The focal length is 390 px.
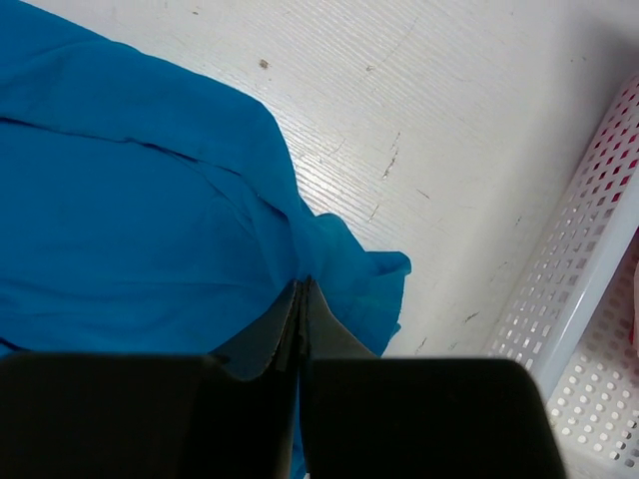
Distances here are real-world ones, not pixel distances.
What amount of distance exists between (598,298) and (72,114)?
0.32 metres

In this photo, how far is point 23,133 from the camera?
0.826ft

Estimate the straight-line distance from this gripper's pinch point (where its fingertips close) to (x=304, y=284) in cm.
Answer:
1.4

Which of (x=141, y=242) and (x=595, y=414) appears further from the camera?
(x=595, y=414)

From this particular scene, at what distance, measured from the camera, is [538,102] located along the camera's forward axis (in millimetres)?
287

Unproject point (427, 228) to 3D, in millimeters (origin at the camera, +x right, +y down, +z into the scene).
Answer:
(78, -13, 284)

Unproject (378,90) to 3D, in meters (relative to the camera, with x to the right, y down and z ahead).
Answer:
(0.042, -0.110, 0.276)

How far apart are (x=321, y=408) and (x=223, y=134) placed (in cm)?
25.4

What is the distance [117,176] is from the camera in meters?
0.26

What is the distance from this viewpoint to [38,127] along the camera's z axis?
0.25m

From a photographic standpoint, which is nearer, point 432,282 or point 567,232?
point 567,232

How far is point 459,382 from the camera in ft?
0.10

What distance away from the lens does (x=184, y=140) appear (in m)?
0.26

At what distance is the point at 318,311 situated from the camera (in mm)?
107

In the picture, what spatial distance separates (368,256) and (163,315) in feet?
0.49

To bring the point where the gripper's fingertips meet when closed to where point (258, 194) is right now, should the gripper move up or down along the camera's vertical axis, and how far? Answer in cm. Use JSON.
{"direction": "up", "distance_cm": 5.1}

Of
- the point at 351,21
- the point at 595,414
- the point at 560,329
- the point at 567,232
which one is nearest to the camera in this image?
the point at 560,329

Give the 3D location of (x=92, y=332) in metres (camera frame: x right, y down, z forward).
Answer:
(-0.154, 0.059, 0.262)

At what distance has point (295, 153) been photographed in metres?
0.27

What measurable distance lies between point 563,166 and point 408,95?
130 mm

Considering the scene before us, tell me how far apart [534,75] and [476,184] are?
0.301ft

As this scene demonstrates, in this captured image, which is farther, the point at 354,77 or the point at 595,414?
the point at 595,414

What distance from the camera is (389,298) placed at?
0.28m

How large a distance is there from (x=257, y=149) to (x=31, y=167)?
0.15 metres

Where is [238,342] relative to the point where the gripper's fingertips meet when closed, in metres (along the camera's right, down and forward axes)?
(-0.011, 0.005, -0.064)

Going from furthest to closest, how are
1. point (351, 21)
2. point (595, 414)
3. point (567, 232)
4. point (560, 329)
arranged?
1. point (595, 414)
2. point (351, 21)
3. point (567, 232)
4. point (560, 329)

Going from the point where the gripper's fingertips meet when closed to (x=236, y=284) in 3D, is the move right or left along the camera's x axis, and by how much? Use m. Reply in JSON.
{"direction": "left", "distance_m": 0.052}
